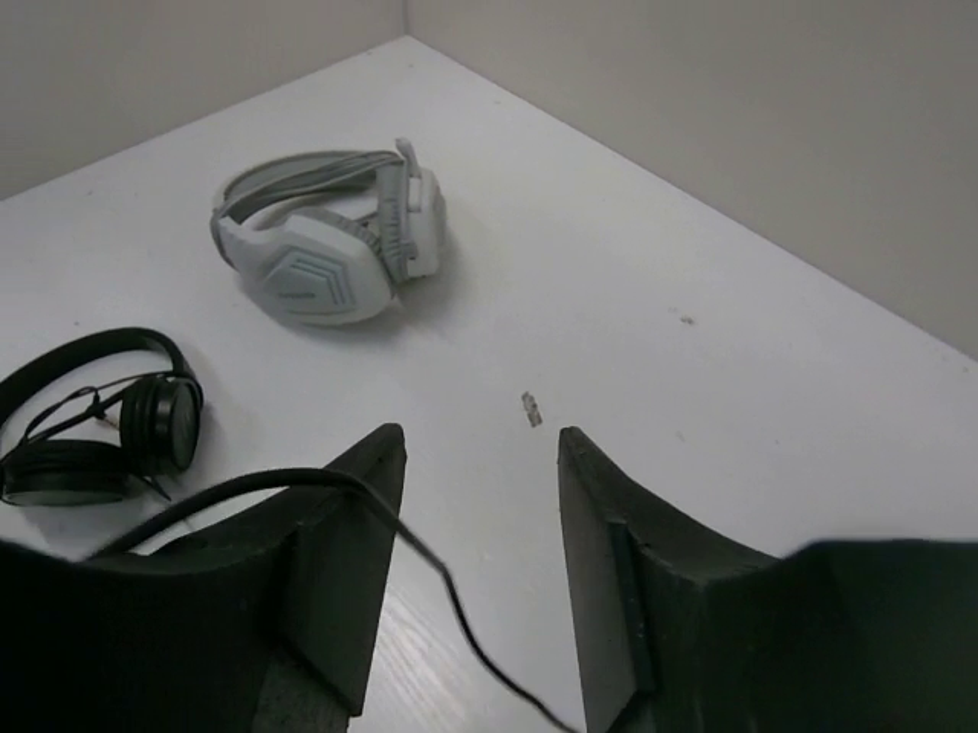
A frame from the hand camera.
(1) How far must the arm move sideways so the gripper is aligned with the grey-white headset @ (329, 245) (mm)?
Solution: 125 millimetres left
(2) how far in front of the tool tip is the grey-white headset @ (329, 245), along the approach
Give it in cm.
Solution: 27.1 centimetres
